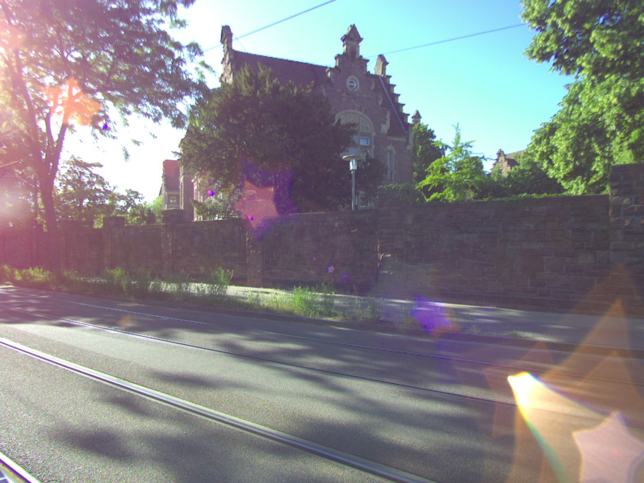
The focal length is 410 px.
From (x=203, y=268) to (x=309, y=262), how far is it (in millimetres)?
4822

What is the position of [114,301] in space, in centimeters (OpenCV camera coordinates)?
(-601, 167, 1146)

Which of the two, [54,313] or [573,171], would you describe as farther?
[573,171]

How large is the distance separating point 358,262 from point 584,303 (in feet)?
16.5

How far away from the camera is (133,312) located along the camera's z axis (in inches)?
390

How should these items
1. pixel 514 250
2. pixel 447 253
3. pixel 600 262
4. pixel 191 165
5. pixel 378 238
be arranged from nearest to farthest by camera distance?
1. pixel 600 262
2. pixel 514 250
3. pixel 447 253
4. pixel 378 238
5. pixel 191 165

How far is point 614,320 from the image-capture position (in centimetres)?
772

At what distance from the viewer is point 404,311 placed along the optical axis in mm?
8857

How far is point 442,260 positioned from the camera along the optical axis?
9983mm

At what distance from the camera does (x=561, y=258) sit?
28.4ft

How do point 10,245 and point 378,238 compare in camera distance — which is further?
point 10,245

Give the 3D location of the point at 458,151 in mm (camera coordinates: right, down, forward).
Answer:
(14166, -9137, 44085)

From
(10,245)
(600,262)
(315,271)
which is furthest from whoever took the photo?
(10,245)

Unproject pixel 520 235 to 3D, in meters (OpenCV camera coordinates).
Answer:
(4.17, -0.13, 9.05)

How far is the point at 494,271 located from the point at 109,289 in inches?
421

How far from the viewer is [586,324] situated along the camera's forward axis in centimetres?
739

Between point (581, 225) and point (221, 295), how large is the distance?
7752 mm

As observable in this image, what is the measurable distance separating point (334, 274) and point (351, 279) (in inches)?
21.4

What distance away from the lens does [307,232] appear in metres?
12.2

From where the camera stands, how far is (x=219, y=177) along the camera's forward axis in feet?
63.0

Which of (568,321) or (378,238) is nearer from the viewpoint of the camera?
(568,321)

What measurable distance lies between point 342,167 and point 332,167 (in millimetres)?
453

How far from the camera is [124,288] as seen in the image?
1132 centimetres
